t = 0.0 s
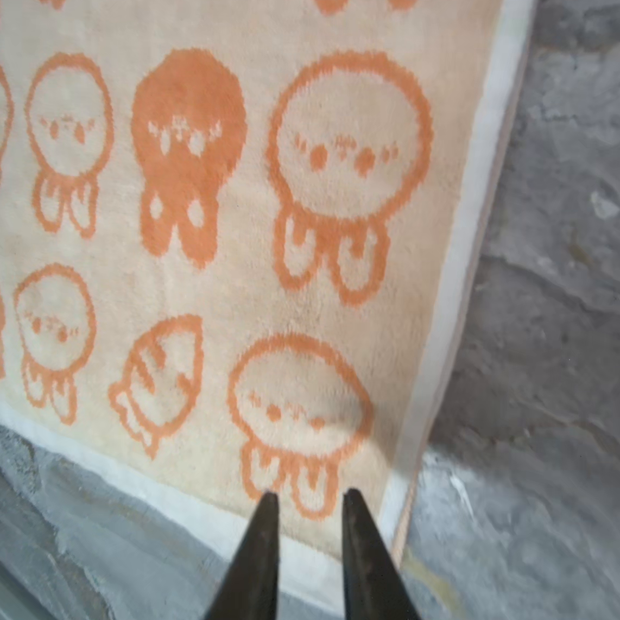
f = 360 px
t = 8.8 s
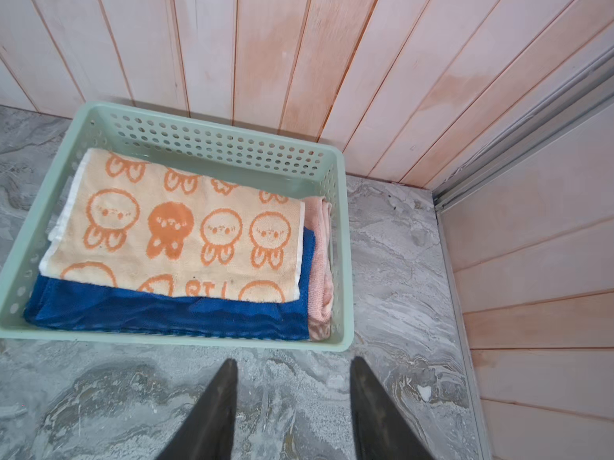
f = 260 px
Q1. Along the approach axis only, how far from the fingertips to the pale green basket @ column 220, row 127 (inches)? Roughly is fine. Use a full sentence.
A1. The axial distance from the jaws to the pale green basket @ column 220, row 127 is 12 inches.

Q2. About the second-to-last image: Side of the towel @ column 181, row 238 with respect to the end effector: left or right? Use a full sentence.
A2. With the gripper as reference, the towel @ column 181, row 238 sits to the left.

